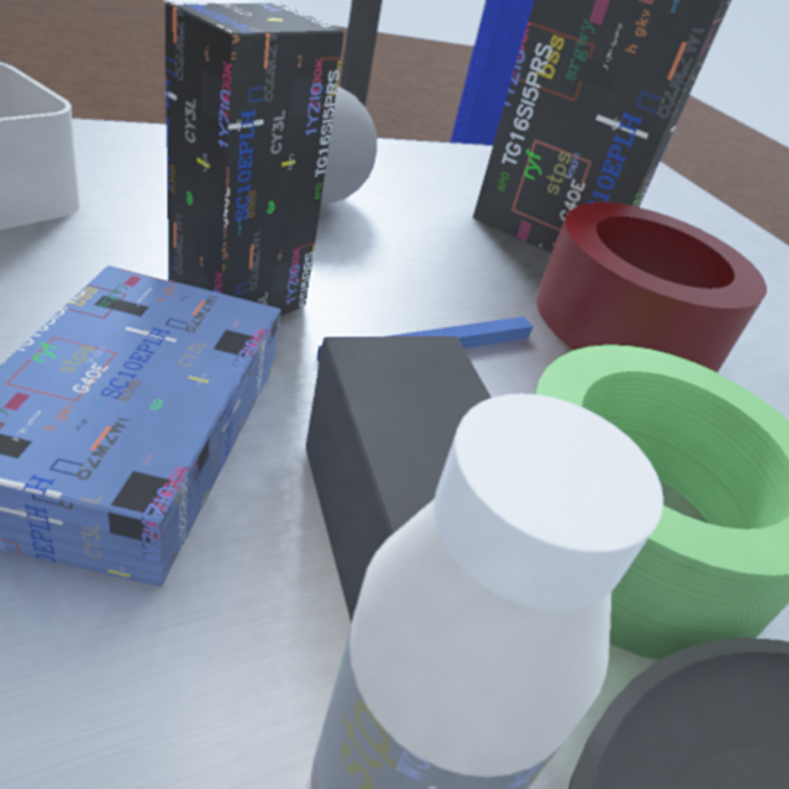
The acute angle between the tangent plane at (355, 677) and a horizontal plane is 89 deg.
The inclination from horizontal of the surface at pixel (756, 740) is 21 deg.
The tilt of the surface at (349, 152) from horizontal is 75 deg.
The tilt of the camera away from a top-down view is 52 deg.
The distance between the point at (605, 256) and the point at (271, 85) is 177 mm.
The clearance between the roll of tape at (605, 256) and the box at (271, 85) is 128 mm.
